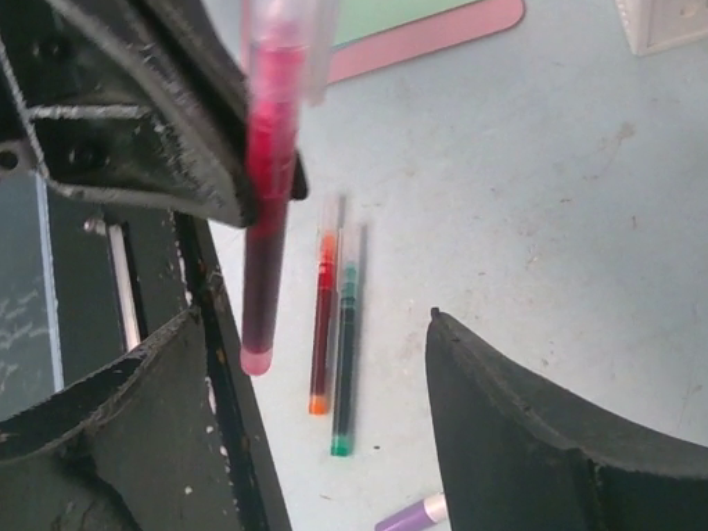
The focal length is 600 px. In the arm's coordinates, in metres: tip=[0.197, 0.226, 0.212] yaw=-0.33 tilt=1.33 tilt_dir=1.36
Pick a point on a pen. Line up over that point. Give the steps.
Pen: at (354, 232)
Going straight down, the gripper lands at: (473, 423)
Gap right in the image ~ -0.065 m
Gap up in the image ~ 0.125 m
Image right, in the arm's axes = (cos(yaw), sin(yaw)) = (cos(-0.33), sin(-0.33)) = (0.946, -0.324)
Image up, in the arm's axes = (-sin(yaw), cos(yaw)) = (0.324, 0.946)
Move = gap right * image right + gap up * image up = -0.065 * (0.946, -0.324) + 0.125 * (0.324, 0.946) = (-0.021, 0.139) m
Target = tip + move = (0.197, 0.226) + (-0.021, 0.139) = (0.176, 0.365) m
Length of the move = sqrt((-0.021)**2 + 0.139**2) = 0.141 m
Already lined up (within 0.02 m)? 0.141 >= 0.02, so no
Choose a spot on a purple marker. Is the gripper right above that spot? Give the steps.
Purple marker: at (420, 516)
Going straight down, the gripper lands at: (473, 423)
Gap right in the image ~ -0.030 m
Gap up in the image ~ -0.045 m
Image right, in the arm's axes = (cos(yaw), sin(yaw)) = (cos(-0.33), sin(-0.33)) = (0.946, -0.324)
Image up, in the arm's axes = (-sin(yaw), cos(yaw)) = (0.324, 0.946)
Move = gap right * image right + gap up * image up = -0.030 * (0.946, -0.324) + (-0.045) * (0.324, 0.946) = (-0.043, -0.033) m
Target = tip + move = (0.197, 0.226) + (-0.043, -0.033) = (0.154, 0.193) m
Length of the move = sqrt((-0.043)**2 + (-0.033)**2) = 0.054 m
Lined up (within 0.02 m)? 0.054 >= 0.02, so no
